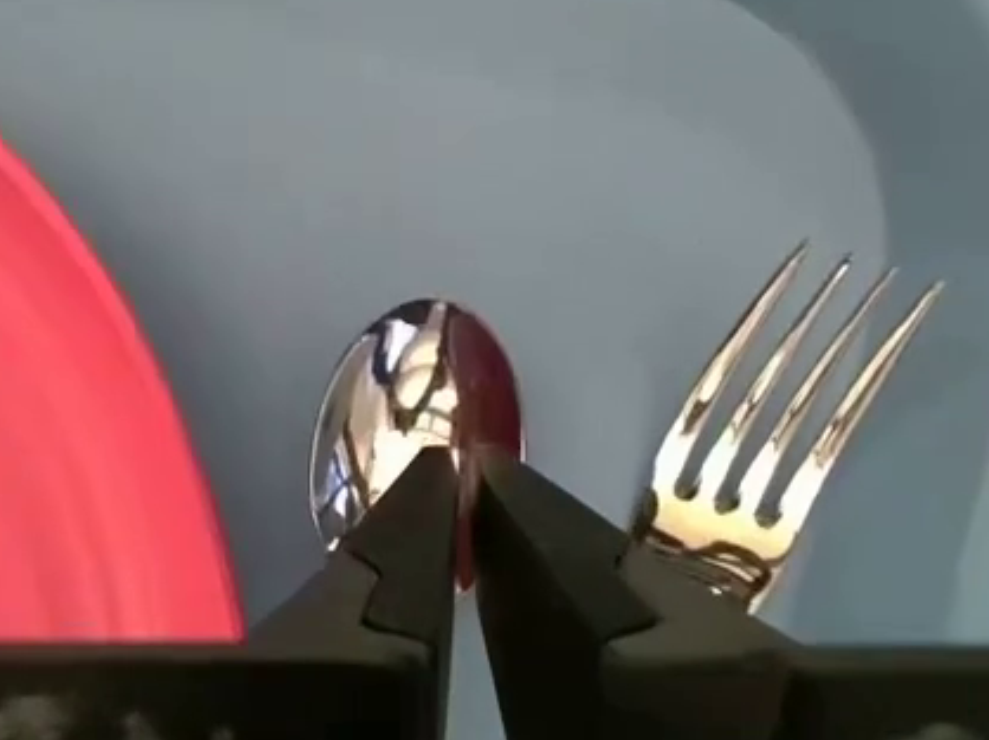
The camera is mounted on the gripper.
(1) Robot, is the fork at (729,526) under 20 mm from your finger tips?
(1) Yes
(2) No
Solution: 2
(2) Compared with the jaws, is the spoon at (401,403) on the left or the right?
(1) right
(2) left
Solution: 2
